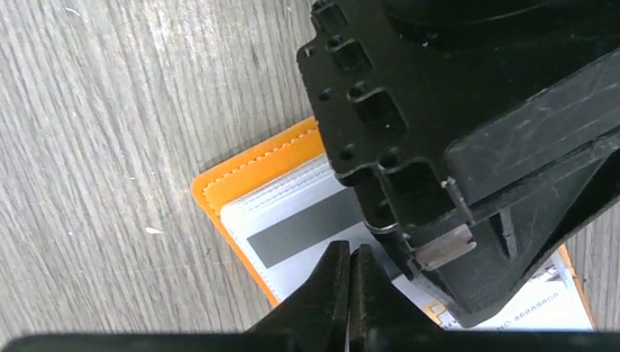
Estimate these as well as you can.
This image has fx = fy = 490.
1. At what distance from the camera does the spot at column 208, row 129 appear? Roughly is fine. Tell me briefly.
6 inches or so.
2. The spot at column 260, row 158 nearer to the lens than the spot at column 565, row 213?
No
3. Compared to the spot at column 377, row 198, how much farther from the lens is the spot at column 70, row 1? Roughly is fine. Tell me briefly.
That's about 2 inches.
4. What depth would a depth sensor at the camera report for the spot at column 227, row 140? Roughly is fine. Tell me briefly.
Somewhere near 6 inches.
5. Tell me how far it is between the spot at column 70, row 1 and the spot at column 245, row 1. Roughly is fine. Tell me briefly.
Roughly 2 inches.
